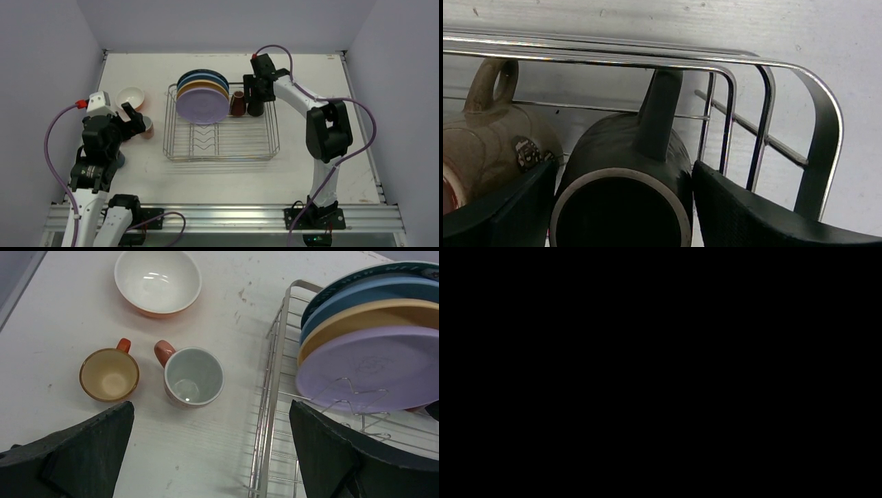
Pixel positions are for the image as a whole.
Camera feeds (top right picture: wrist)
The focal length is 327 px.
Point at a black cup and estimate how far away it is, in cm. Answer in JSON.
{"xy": [626, 189], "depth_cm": 12.3}
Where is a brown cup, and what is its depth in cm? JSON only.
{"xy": [453, 164], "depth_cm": 10.5}
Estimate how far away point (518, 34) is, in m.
0.194
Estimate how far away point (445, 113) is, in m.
0.212
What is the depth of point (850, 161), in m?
0.207
